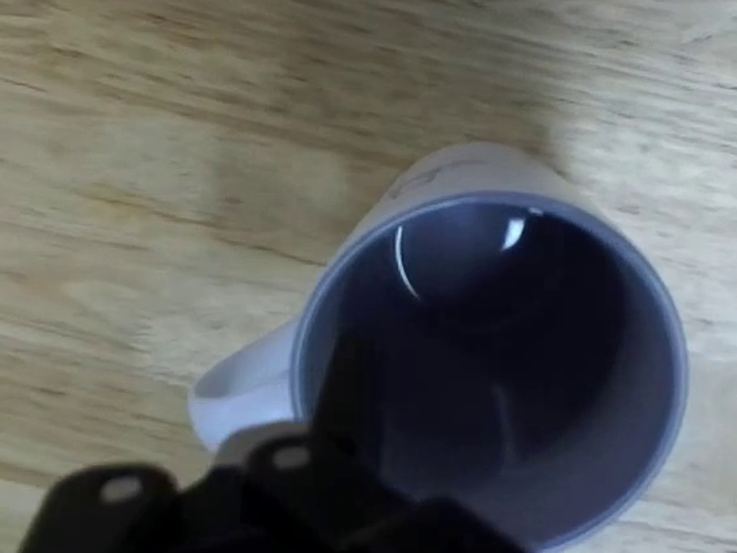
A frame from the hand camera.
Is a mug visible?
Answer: yes
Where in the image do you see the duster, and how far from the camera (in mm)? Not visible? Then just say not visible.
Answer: not visible
